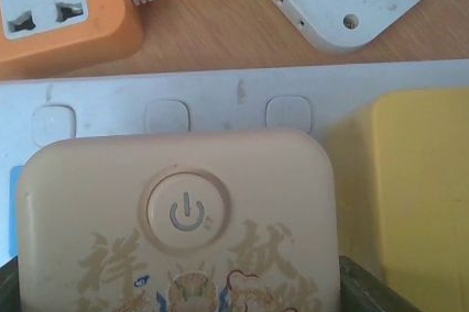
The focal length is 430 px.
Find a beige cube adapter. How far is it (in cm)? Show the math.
Position in the image: (184, 196)
Edge pixels: (20, 273), (337, 260)
Apparent span = sqrt((337 - 20)**2 + (273 - 260)**2) = 317 px
Physical span ~ 5.2 cm
Depth = focal length * physical span / apparent span = 430 * 5.2 / 317 = 7.1 cm
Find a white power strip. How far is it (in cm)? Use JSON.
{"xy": [164, 102], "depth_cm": 15.4}
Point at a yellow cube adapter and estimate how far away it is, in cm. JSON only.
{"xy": [450, 218], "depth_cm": 8.5}
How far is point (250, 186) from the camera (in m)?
0.071
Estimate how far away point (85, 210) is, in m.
0.068
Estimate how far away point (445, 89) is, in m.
0.087
